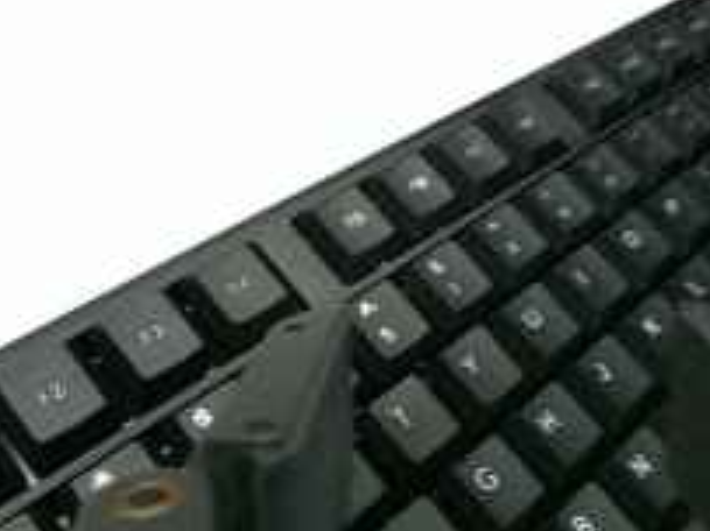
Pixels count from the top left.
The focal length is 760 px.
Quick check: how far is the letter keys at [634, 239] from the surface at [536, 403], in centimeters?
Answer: 5.4 centimeters
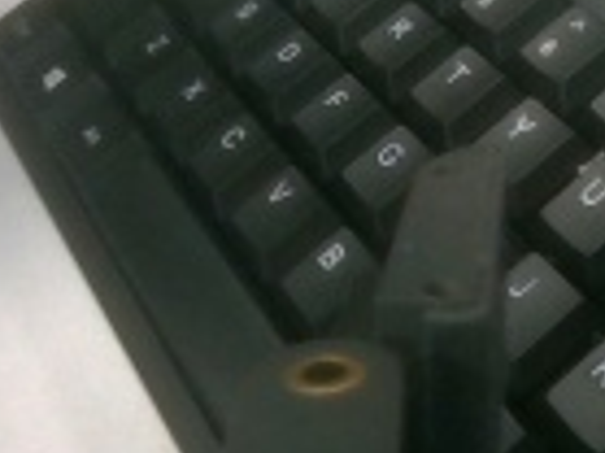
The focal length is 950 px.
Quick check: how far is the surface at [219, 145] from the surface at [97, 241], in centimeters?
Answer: 3.0 centimeters
